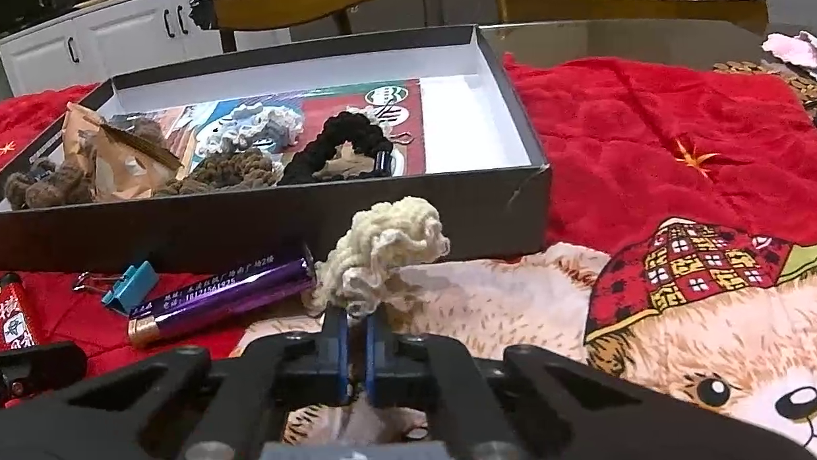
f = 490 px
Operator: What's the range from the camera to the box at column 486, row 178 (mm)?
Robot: Its depth is about 175mm.
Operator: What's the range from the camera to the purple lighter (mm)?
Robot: Its depth is about 183mm.
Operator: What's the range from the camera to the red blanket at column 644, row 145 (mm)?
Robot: Its depth is about 245mm.
